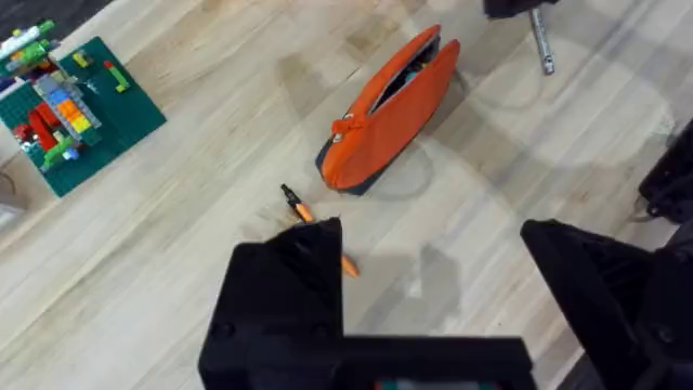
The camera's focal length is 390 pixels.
How long is the bag from one end to the other? Tell me briefly.
Answer: Measured along its longest side, the bag is about 22.2 cm.
Does a 18 cm opening suffice to grasp the bag across its width?
Answer: Yes
So how far away from us is the bag in this picture? Tell me briefly.
Answer: Seen from the camera, the bag lies at a depth of 43.1 cm.
